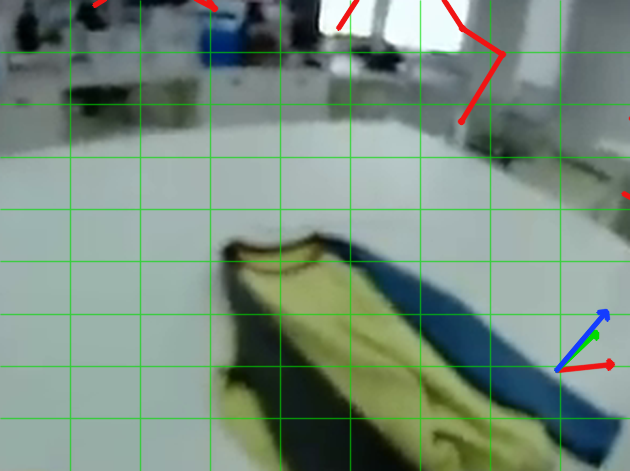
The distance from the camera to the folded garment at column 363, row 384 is 0.4 meters.
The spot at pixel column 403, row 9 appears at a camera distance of 5.2 meters.
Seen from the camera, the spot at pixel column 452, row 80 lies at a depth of 2.7 meters.
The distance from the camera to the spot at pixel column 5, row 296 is 0.5 meters.
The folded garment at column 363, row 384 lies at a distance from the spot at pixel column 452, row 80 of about 2.7 meters.
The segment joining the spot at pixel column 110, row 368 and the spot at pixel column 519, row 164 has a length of 3.8 meters.
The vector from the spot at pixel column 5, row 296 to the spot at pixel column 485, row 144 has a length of 3.6 meters.
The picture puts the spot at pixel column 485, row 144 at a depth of 3.5 meters.
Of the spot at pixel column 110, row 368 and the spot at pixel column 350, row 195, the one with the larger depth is the spot at pixel column 350, row 195.
